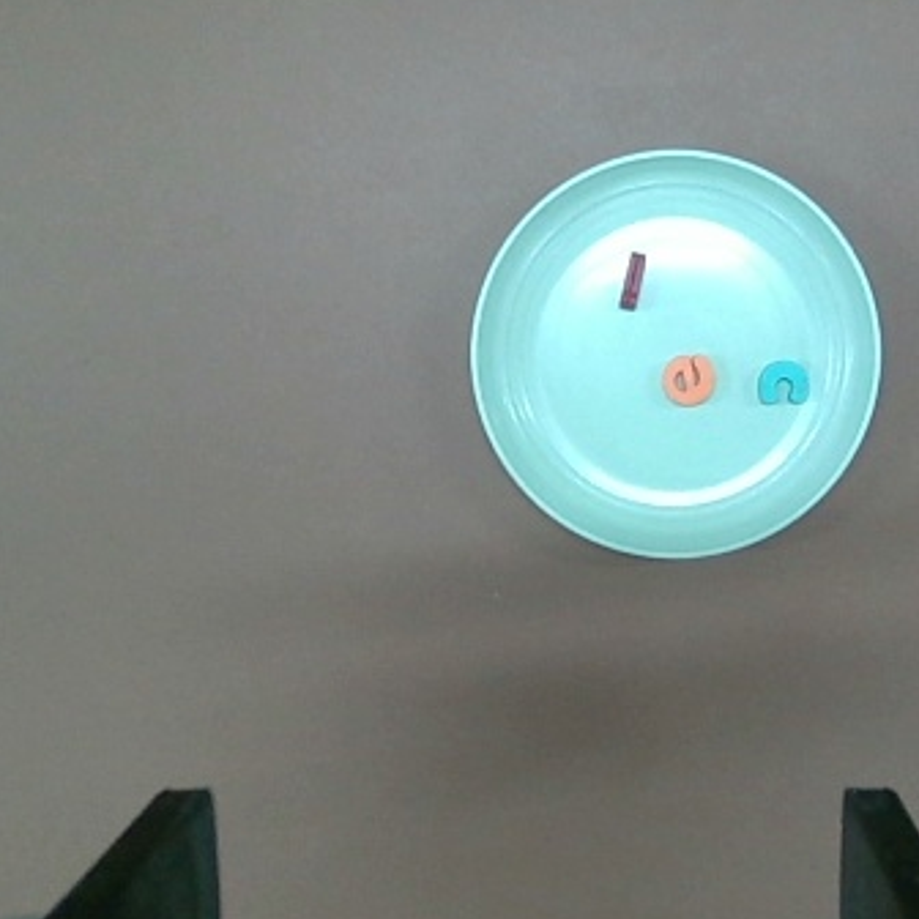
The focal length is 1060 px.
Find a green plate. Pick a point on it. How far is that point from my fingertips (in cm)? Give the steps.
Where the fingertips would meet: at (533, 812), depth ~ 16.4 cm
Green plate: at (750, 283), depth ~ 52.7 cm
Ahead = object depth - fingertip depth = 52.7 - 16.4 = 36.3 cm
Right of the fingertips ~ 8.5 cm
Down from the fingertips ~ -12.6 cm
Straight-line distance = sqrt(ahead**2 + right**2 + down**2) = sqrt(36.3**2 + 8.5**2 + (-12.6)**2) = 39.4 cm
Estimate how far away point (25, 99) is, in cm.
53.0
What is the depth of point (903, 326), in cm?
53.3
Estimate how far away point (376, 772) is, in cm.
55.9
